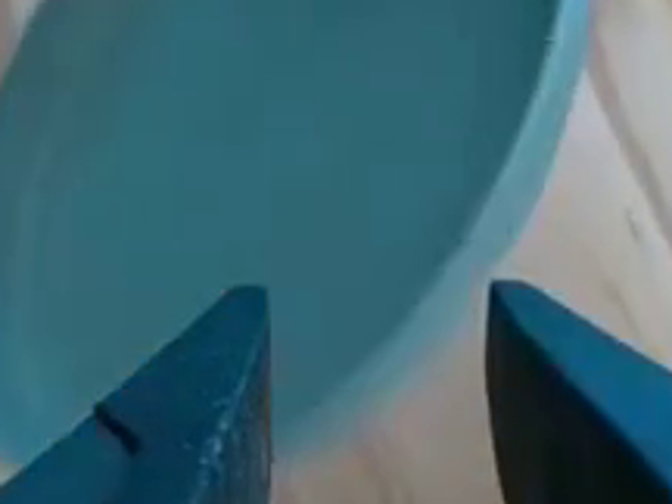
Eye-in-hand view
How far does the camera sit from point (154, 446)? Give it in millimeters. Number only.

69

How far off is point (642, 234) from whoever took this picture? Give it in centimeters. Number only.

43.3

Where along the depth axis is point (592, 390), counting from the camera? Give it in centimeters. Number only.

8.1

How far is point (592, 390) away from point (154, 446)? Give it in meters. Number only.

0.034

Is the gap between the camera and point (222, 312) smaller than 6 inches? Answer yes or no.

yes

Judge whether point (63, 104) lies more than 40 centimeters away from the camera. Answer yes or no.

no

